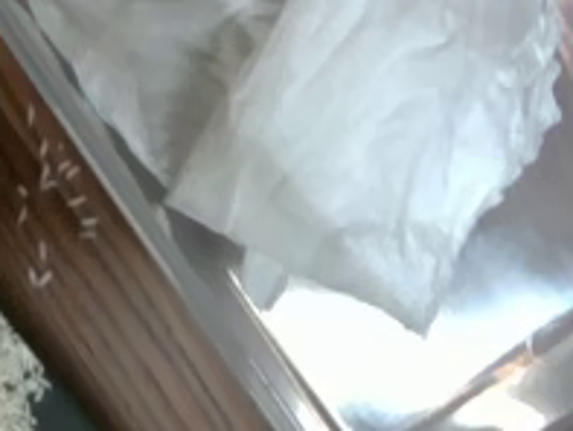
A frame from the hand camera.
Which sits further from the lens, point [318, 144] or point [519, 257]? Point [519, 257] is further.
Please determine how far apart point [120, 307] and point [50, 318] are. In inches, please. ~1.0 in
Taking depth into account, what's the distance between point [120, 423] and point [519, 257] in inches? That's roughly 6.0 in.
